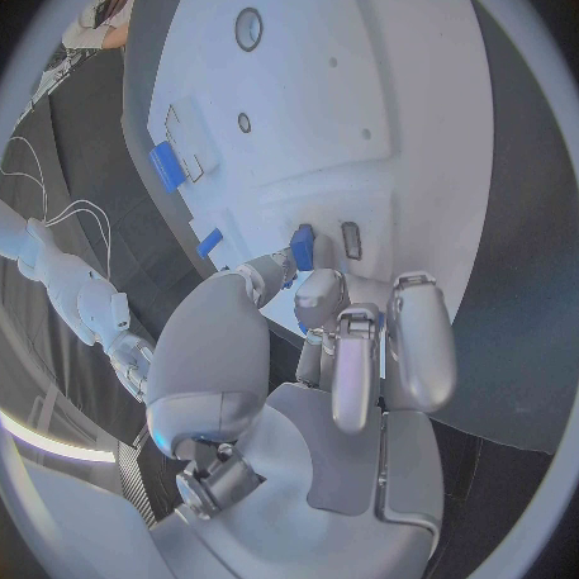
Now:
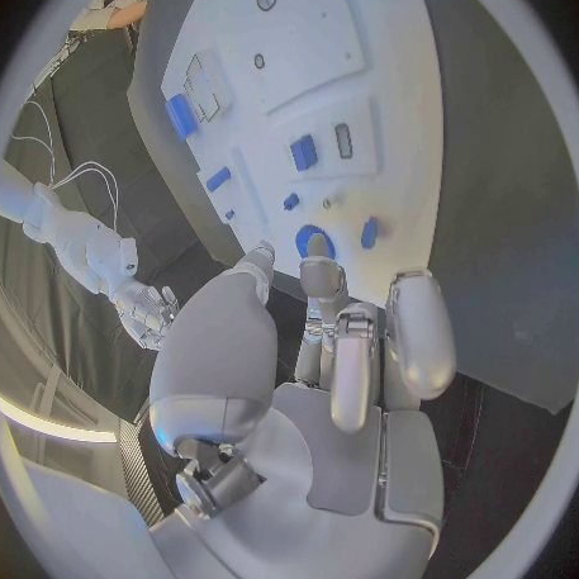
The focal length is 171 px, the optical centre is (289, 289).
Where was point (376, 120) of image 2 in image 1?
[395, 222]
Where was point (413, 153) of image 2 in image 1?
[435, 265]
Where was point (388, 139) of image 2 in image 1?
[406, 245]
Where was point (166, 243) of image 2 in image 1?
[165, 271]
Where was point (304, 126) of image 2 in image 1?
[303, 213]
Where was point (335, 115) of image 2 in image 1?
[342, 210]
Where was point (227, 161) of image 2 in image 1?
[218, 223]
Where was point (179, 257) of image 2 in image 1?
[178, 284]
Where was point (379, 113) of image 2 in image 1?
[400, 214]
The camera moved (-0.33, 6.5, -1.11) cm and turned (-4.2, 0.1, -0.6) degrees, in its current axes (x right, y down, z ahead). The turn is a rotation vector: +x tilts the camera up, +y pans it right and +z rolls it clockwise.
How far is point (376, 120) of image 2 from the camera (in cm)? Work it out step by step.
Match in image 1: (395, 222)
Lens distortion: too large to triangulate
Estimated depth ~ 9.6 cm
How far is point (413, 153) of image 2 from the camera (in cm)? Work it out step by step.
Match in image 1: (435, 265)
Lens distortion: too large to triangulate
Estimated depth ~ 9.4 cm
